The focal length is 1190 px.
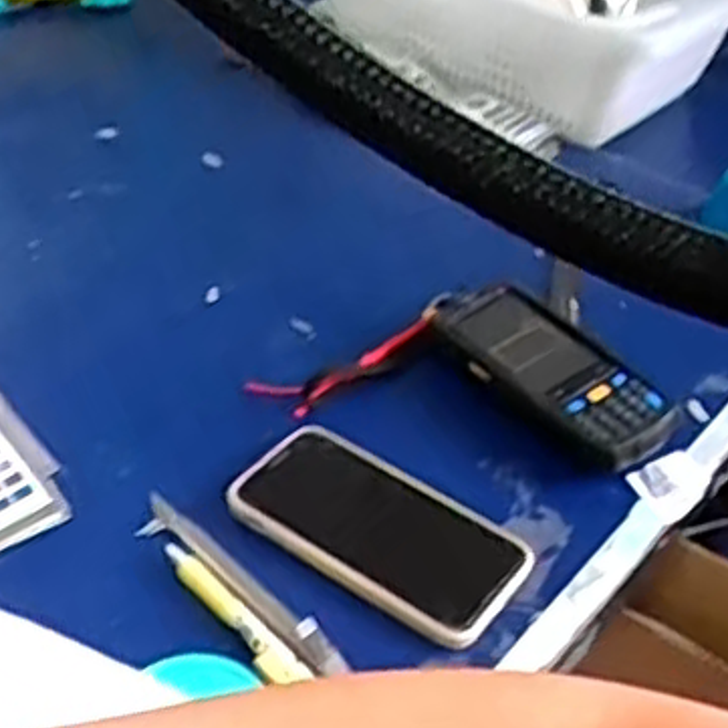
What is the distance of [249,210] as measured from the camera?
88.5 centimetres

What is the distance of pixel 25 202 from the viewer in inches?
33.50

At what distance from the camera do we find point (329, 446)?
658 mm

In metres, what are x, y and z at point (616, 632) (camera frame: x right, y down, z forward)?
(0.178, 0.189, 0.841)

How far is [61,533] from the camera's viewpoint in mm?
611

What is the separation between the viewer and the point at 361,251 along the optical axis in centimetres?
84.6

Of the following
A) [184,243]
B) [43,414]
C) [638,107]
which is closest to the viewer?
[43,414]

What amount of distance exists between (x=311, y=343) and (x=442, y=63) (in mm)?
382

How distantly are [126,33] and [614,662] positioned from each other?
0.726 meters

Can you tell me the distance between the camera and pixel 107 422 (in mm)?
671

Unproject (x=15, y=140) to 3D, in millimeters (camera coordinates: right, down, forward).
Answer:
(-277, -178, 937)

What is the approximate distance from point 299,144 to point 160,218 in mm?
178

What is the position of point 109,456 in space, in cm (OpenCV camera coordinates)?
(-14.1, 5.1, 65.3)

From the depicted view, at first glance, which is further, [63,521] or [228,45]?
[228,45]

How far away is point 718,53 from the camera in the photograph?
43.94 inches

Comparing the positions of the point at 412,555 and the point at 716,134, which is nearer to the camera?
the point at 412,555

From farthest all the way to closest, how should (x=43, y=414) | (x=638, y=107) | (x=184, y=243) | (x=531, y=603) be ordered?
1. (x=638, y=107)
2. (x=184, y=243)
3. (x=43, y=414)
4. (x=531, y=603)

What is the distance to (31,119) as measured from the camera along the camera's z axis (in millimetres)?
967

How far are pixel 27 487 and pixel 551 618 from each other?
0.278 metres

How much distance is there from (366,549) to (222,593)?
79 mm

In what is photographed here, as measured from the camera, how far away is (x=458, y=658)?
0.568 meters

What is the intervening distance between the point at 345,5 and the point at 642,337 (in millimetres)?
465

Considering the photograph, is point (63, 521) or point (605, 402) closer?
point (63, 521)
